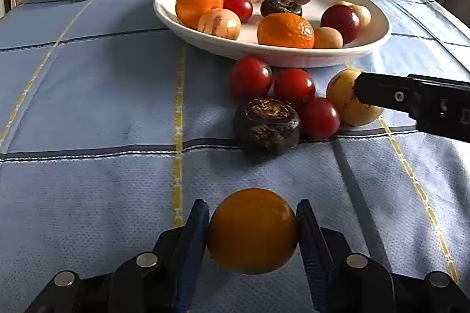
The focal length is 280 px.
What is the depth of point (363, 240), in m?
0.145
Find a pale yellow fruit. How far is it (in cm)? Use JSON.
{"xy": [355, 114], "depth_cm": 18.2}
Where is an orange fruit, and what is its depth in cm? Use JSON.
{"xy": [252, 232], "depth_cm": 10.1}
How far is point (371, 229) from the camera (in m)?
0.150
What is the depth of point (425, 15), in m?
0.413
